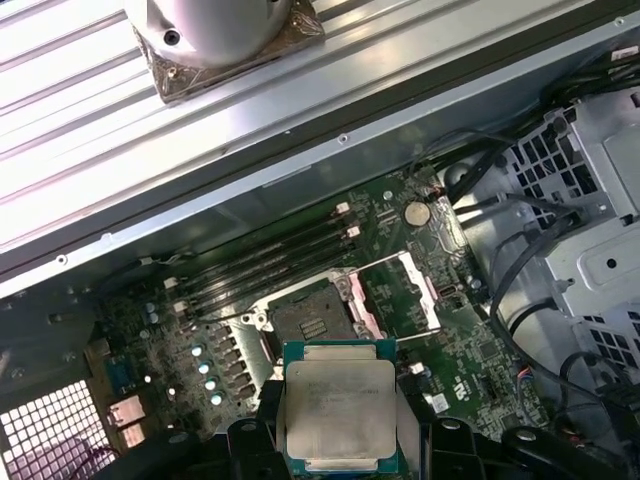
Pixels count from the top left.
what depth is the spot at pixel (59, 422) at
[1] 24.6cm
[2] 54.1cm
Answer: 1
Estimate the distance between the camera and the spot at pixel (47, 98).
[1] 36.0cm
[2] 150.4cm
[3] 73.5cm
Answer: 1
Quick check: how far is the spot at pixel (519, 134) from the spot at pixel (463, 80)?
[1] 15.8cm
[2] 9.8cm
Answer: 1
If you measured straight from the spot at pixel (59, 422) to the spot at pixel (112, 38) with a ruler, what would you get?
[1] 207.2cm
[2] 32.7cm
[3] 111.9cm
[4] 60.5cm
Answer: 2
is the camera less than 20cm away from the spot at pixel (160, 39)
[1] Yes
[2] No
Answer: 2
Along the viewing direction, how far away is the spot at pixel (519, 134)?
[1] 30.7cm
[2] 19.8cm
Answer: 1
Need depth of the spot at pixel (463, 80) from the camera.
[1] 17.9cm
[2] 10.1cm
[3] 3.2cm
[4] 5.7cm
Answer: 1
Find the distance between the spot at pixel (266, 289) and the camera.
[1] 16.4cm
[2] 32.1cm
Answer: 2
